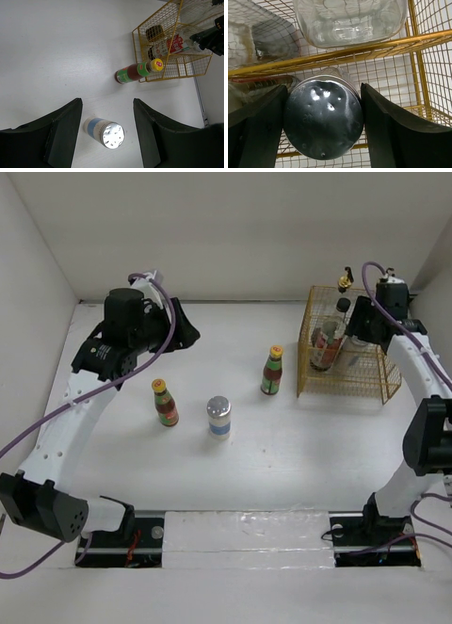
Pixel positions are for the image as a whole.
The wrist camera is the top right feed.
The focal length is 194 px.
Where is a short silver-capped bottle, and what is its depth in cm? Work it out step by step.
Position in the image: (323, 119)
Edges: (323, 74), (323, 160)
Size in pixels = 160 − 74 = 86 px
Physical size ≈ 5.9 cm
Distance from the camera = focal length × physical size / size in pixels = 194 × 5.9 / 86 = 13.3 cm
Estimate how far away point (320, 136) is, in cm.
13.2
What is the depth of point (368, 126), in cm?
12.2
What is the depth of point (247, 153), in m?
0.079
